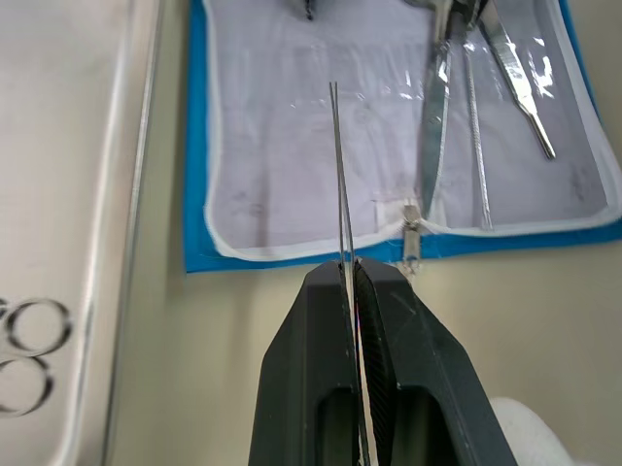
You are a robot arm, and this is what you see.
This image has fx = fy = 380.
**Question:** Which one is more distant from the lens: the spot at pixel (171, 19) or the spot at pixel (504, 260)?
1: the spot at pixel (504, 260)
2: the spot at pixel (171, 19)
**Answer:** 2

**Question:** Camera-to-spot at pixel (548, 162) range?
1: 15.8 centimetres
2: 2.4 centimetres
3: 4.5 centimetres
4: 8.5 centimetres
**Answer:** 1

**Question:** The spot at pixel (395, 245) to the spot at pixel (605, 131), how far?
1: 10.8 centimetres
2: 7.0 centimetres
**Answer:** 1

**Question:** Is it more than 10 centimetres from the camera to the spot at pixel (395, 245)?
1: No
2: Yes
**Answer:** 2

**Question:** What is the depth value of the spot at pixel (605, 131)?
1: 11.8 centimetres
2: 8.4 centimetres
3: 16.6 centimetres
4: 23.2 centimetres
**Answer:** 3

**Question:** I want to know how far the spot at pixel (565, 89) is from the camera.
1: 32.6 centimetres
2: 63.9 centimetres
3: 16.6 centimetres
4: 8.5 centimetres
**Answer:** 3

**Question:** Depth reading at the spot at pixel (278, 105)?
1: 28.6 centimetres
2: 10.1 centimetres
3: 17.0 centimetres
4: 6.0 centimetres
**Answer:** 3

**Question:** Measure the spot at pixel (278, 105) to the spot at pixel (504, 260), straight line.
1: 2.6 centimetres
2: 11.5 centimetres
3: 7.0 centimetres
4: 4.3 centimetres
**Answer:** 2

